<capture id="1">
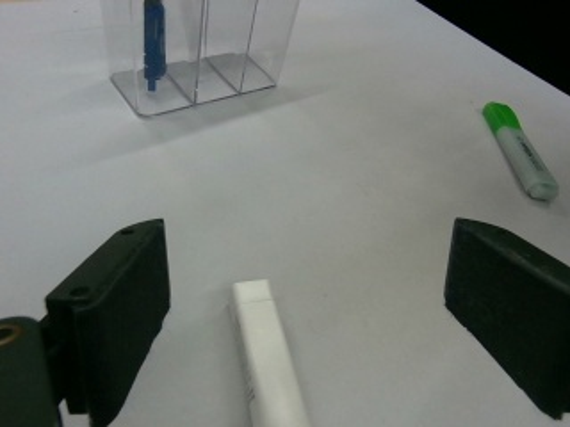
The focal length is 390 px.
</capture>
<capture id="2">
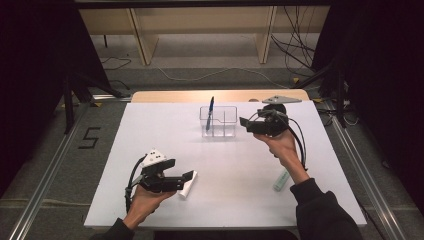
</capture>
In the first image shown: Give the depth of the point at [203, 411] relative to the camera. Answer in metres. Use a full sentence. Relative to the camera, the point at [203, 411] sits at a depth of 0.166 meters.
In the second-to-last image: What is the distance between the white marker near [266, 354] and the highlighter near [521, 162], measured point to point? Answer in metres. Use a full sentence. The distance separating the white marker near [266, 354] and the highlighter near [521, 162] is roughly 0.285 meters.
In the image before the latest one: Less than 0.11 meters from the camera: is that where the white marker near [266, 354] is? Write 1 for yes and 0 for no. 0
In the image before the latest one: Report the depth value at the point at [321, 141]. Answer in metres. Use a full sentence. Seen from the camera, the point at [321, 141] lies at a depth of 0.305 meters.
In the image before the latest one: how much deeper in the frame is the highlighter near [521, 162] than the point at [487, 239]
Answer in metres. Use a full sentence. Behind the point at [487, 239], at a greater camera distance, sits the highlighter near [521, 162], by 0.247 meters.
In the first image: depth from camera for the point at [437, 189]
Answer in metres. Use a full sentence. The distance from the camera to the point at [437, 189] comes out to 0.301 meters.
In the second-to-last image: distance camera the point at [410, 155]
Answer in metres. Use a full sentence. From where the picture was taken, the point at [410, 155] is about 0.321 meters away.
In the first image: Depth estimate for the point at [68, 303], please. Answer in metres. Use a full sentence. The point at [68, 303] sits 0.062 meters from the camera.
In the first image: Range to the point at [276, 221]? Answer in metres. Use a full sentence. Seen from the camera, the point at [276, 221] lies at a depth of 0.243 meters.
